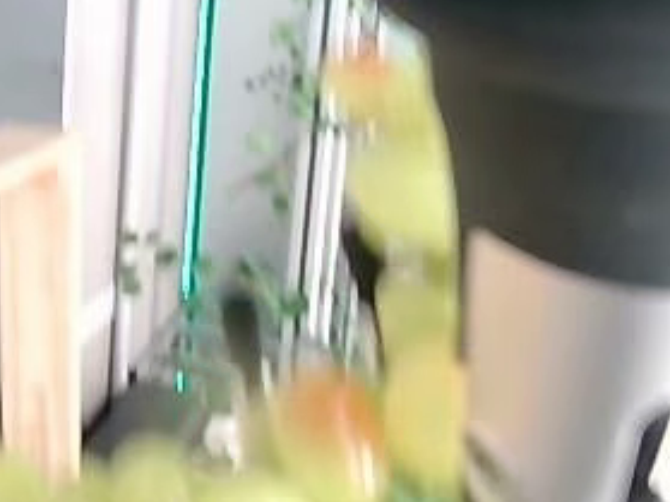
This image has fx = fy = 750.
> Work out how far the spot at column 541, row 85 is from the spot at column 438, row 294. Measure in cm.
10.7 centimeters
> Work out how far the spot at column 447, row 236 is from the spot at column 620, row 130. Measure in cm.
10.8 centimeters
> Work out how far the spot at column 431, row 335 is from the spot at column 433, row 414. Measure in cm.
1.6 centimeters
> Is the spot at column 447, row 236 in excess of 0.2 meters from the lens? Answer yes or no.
no
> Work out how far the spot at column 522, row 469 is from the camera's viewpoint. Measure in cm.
8.4 centimeters
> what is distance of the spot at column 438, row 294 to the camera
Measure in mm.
165 millimeters
